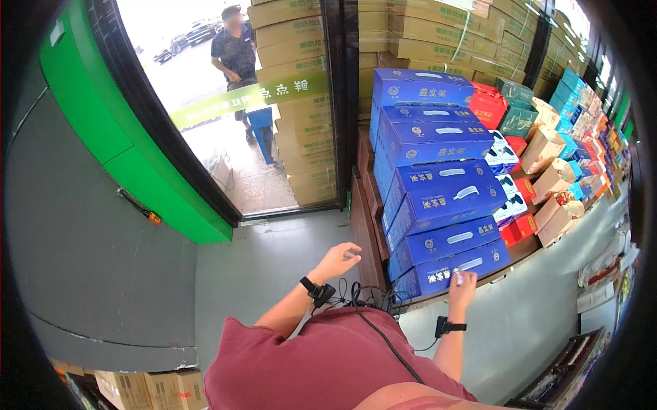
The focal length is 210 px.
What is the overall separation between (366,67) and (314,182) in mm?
879

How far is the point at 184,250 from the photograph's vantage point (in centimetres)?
133.7

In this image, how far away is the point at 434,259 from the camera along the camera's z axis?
0.560 m

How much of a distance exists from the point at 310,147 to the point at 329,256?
0.860 m

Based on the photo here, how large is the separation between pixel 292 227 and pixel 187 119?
3.759ft

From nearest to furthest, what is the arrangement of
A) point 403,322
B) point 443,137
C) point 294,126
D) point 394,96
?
point 443,137 → point 394,96 → point 403,322 → point 294,126

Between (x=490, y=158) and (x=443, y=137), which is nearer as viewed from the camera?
(x=443, y=137)

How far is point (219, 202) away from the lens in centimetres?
132.0

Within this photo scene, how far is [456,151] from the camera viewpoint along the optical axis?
0.572m

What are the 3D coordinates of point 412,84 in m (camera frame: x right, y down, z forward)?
(0.289, -0.365, 0.575)

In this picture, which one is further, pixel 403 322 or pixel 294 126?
pixel 294 126

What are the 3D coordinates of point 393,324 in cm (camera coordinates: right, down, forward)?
(19.0, 35.7, 48.1)

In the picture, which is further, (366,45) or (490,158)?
(366,45)

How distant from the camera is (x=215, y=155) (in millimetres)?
1690

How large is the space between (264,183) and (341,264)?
1553 mm

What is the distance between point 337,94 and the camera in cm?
79.6

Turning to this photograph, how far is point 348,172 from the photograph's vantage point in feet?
4.120

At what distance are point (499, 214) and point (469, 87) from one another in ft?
1.667

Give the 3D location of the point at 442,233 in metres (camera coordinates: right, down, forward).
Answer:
(0.379, 0.121, 0.593)

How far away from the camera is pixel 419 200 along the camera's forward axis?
545 mm

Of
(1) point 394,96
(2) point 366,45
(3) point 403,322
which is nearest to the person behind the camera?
(1) point 394,96

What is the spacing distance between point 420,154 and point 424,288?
15.58 inches

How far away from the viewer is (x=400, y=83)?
57.6 centimetres
